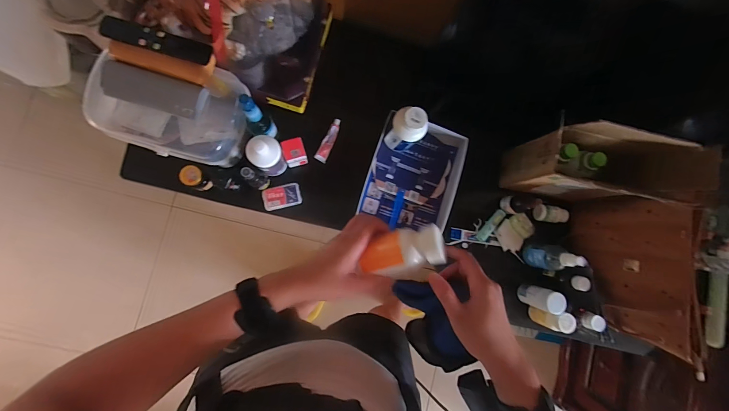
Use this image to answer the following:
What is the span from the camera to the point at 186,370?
0.310 m

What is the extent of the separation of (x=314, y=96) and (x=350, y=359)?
0.674 meters

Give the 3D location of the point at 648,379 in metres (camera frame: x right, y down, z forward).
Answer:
(0.914, 0.558, 1.017)

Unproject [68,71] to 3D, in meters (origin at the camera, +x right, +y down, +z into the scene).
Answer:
(-0.667, -0.302, 0.713)

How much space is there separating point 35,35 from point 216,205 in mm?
725

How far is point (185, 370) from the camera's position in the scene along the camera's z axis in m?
0.311

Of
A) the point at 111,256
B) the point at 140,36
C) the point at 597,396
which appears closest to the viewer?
the point at 140,36

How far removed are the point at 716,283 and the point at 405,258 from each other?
0.961 meters

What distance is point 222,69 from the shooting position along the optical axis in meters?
0.621

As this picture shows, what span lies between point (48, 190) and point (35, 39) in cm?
86.8

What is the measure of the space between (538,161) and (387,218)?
1.115ft

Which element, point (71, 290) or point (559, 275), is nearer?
point (559, 275)

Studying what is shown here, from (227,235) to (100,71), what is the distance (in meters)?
0.850

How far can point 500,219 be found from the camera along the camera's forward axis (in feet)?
2.497

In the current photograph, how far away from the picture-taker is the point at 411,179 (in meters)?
0.760

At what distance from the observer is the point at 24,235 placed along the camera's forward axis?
47.80 inches

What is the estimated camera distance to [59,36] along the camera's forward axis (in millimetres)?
670

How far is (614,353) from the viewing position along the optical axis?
1139 millimetres

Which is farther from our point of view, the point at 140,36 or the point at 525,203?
the point at 525,203

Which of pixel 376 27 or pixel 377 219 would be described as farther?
pixel 376 27

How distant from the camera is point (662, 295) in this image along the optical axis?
62.3 centimetres

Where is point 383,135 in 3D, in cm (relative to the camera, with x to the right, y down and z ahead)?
(4.4, -16.0, 72.3)

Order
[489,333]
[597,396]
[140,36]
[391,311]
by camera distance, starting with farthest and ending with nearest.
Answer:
[597,396] → [391,311] → [140,36] → [489,333]
